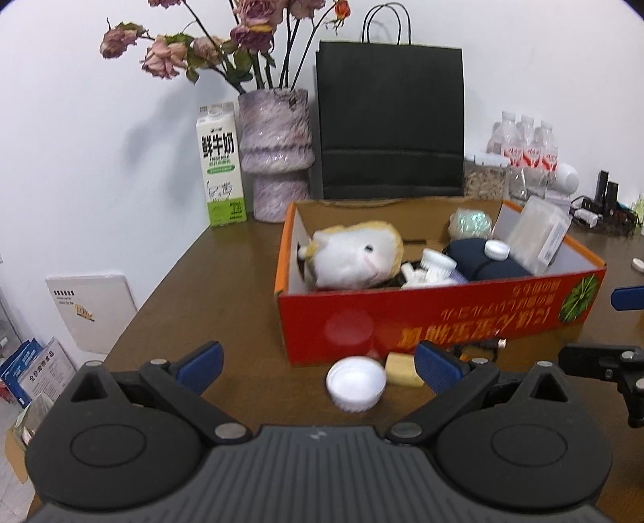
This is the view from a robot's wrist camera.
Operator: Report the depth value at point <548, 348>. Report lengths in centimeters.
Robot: about 21.6 cm
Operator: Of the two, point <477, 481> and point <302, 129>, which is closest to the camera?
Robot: point <477, 481>
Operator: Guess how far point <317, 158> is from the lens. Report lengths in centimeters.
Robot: about 54.9 cm
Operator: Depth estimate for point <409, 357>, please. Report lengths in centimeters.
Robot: about 21.9 cm
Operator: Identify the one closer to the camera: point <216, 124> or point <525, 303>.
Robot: point <525, 303>
